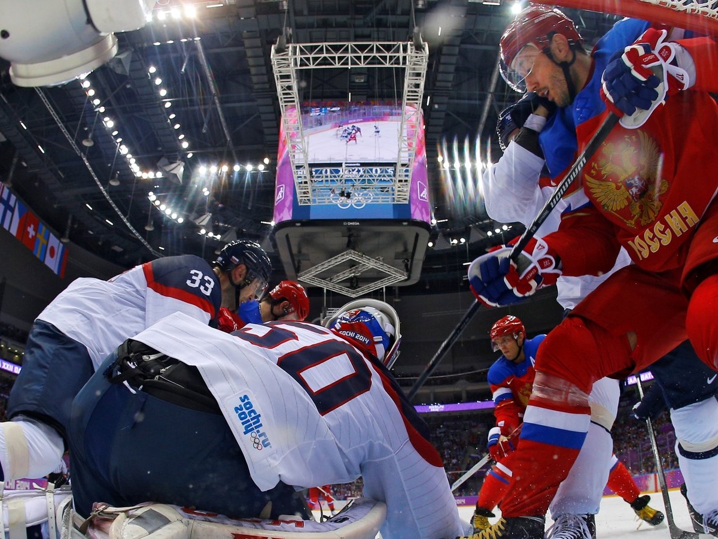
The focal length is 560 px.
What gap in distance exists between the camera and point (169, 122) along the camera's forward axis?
43.8 ft

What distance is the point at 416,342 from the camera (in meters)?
22.8

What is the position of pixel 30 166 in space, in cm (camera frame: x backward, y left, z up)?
(-1458, 856, 268)

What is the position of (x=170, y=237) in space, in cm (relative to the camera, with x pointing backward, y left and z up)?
(-1859, 624, 106)

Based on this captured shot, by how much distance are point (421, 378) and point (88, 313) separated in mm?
1629

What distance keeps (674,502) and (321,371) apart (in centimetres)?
437

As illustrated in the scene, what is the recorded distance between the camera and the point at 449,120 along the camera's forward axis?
49.7 feet

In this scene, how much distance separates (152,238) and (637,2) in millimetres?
19209

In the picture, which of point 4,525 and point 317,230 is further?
point 317,230

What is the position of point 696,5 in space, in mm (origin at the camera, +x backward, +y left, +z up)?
(-1295, -770, 602)

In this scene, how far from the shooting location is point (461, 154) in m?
15.8

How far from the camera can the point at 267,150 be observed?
1543 centimetres

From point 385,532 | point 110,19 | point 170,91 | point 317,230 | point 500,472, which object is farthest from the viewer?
point 170,91

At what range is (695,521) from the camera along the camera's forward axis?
2.16m

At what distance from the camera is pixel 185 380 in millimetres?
1245

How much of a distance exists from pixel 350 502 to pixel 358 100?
519 inches

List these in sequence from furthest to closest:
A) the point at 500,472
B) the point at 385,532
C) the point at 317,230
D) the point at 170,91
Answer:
the point at 170,91 > the point at 317,230 > the point at 500,472 > the point at 385,532

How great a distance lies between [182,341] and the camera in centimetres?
134

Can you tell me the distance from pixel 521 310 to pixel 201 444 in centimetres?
2197

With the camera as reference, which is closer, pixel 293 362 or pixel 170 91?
pixel 293 362

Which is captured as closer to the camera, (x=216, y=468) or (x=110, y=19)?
(x=110, y=19)

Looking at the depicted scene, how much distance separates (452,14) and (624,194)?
32.8ft

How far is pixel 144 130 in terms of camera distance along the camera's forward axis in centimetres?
1439
